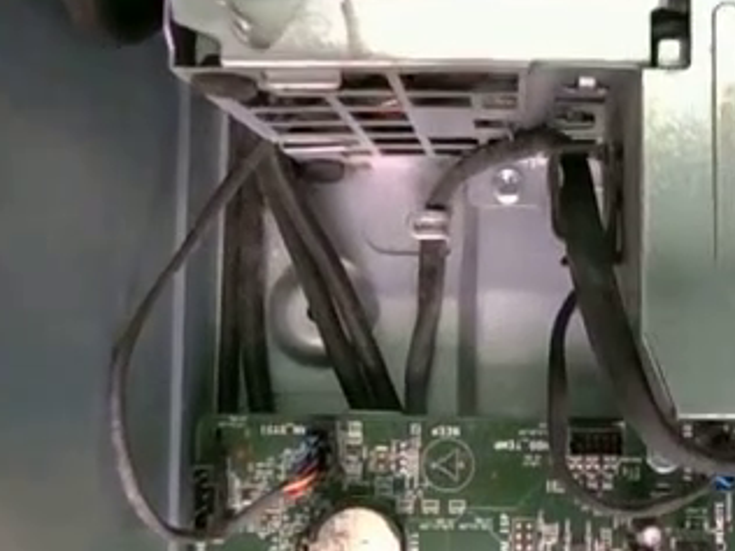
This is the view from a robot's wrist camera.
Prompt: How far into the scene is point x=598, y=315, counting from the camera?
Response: 140 millimeters

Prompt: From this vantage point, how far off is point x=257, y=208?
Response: 237 millimeters

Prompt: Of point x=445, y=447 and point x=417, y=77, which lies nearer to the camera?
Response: point x=417, y=77

